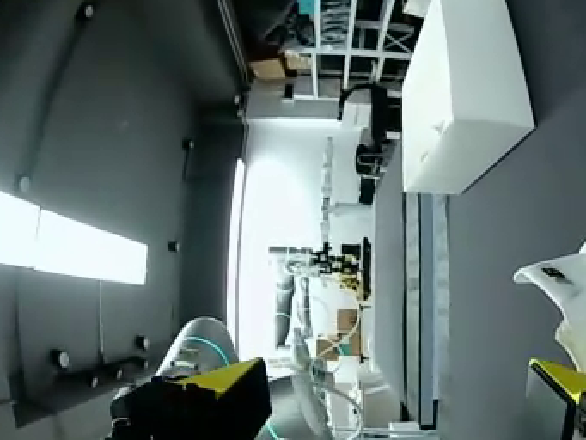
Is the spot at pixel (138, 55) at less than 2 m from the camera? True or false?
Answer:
False
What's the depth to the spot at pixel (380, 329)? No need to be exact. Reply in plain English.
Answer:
The camera is 2.2 m from the spot at pixel (380, 329).
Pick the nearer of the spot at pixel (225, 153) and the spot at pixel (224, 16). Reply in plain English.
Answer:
The nearer one is the spot at pixel (224, 16).
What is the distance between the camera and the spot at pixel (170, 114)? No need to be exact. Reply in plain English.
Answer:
The spot at pixel (170, 114) sits about 4.4 m away.
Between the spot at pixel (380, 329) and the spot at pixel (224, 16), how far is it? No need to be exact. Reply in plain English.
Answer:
Roughly 4.0 m in a straight line.
